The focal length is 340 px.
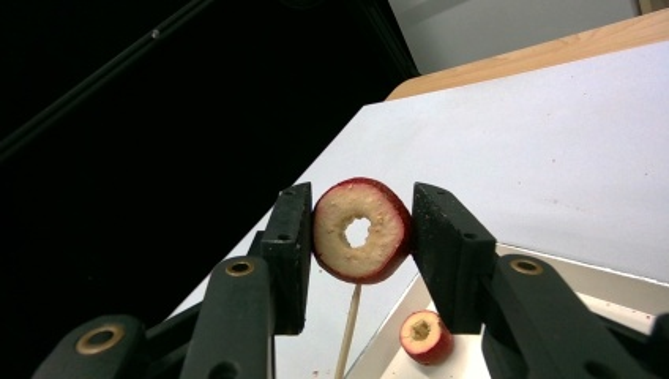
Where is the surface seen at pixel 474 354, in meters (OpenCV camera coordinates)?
(0.076, 0.089, 0.184)

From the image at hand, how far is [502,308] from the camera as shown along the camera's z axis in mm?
62

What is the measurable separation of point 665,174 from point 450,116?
8.63 inches

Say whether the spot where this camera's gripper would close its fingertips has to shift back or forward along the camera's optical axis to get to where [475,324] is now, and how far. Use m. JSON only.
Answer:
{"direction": "back", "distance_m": 0.038}

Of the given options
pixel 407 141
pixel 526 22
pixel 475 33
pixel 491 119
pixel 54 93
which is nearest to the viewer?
pixel 491 119

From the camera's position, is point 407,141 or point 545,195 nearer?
point 545,195

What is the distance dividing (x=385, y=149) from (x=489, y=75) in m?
0.165

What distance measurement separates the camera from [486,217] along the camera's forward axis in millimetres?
252

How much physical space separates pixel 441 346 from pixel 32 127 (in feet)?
3.764

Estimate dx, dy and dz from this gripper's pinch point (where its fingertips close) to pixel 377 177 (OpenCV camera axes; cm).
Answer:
(4.2, -2.0, 28.3)

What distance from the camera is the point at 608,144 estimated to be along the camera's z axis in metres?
0.231

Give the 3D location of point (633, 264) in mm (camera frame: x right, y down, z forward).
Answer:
(150, 38, 171)

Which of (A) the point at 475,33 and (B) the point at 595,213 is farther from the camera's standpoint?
(A) the point at 475,33

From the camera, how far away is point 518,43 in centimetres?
136.9

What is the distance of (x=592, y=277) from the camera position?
6.49 inches

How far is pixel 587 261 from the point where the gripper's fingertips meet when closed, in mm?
152

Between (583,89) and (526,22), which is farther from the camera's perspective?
(526,22)

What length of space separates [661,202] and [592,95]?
12.6cm

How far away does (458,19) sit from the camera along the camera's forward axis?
1.457 meters

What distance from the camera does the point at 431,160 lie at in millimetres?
353

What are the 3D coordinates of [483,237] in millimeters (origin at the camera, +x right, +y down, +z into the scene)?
(31, 10, 71)

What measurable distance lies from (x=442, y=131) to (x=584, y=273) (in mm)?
236

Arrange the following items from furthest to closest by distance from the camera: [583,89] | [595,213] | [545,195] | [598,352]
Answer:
1. [583,89]
2. [545,195]
3. [595,213]
4. [598,352]

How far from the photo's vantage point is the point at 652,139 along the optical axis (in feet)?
0.701

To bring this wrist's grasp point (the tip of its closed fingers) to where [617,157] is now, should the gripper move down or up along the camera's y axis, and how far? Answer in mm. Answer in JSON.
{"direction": "up", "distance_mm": 27}

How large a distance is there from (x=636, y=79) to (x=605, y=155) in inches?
3.25

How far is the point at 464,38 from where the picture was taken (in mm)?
1484
